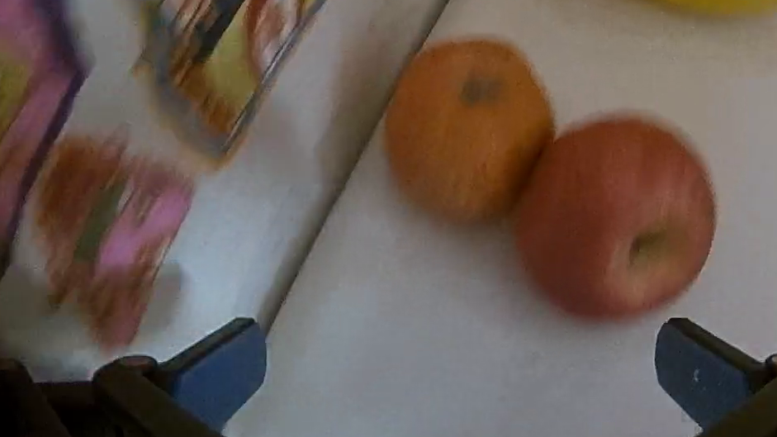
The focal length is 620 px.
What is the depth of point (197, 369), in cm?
10.2
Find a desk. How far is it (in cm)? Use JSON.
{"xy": [771, 64], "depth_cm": 29.0}
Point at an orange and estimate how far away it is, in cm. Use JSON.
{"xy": [470, 127], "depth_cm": 20.5}
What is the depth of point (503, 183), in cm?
20.9
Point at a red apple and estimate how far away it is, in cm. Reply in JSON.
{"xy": [613, 214], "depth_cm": 18.5}
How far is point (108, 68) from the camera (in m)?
0.101
